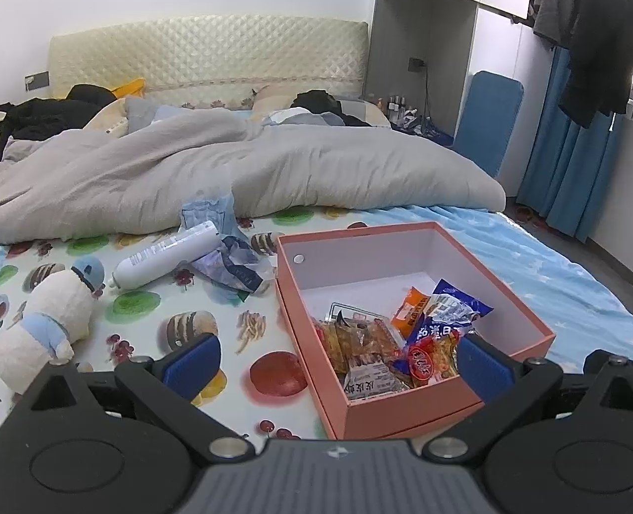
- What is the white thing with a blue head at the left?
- A stuffed toy
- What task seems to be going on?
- The robot seems to be packing items into a box on the bed, or taking them out.
- Tell me the distance between the camera and the grey duvet @ 241,177. Tell me briefly.
- The grey duvet @ 241,177 sits about 831 mm away.
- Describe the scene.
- A robot's black grippers with blue pads reach toward a bed with a rumpled grey duvet. An open pink box of packaged snacks sits on the bed, near a stuffed toy, a white bottle and a crumpled package. Blue curtains and hanging dark clothes are at the right.
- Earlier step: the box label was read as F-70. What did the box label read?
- The box label read F-70.
